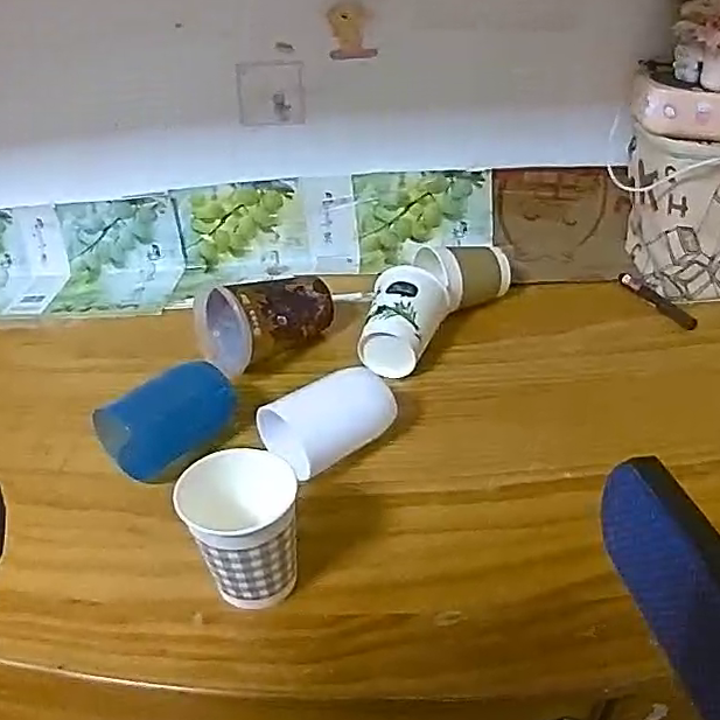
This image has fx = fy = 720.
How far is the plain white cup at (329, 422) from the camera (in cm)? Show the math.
Physical size ~ 6.0 cm
Edge pixels: (310, 383), (347, 456)
Size in the image = sqrt((347 - 310)**2 + (456 - 383)**2) = 82 px
Distance from the camera = focal length * physical size / size in the image = 720 * 6.0 / 82 = 52.7 cm
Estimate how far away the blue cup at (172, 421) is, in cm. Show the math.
Physical size ~ 11.2 cm
Edge pixels: (111, 457), (234, 387)
Size in the image = sqrt((234 - 111)**2 + (457 - 387)**2) = 142 px
Distance from the camera = focal length * physical size / size in the image = 720 * 11.2 / 142 = 56.8 cm
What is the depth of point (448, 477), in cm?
50.0
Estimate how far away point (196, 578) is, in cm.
43.8
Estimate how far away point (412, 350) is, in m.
0.60
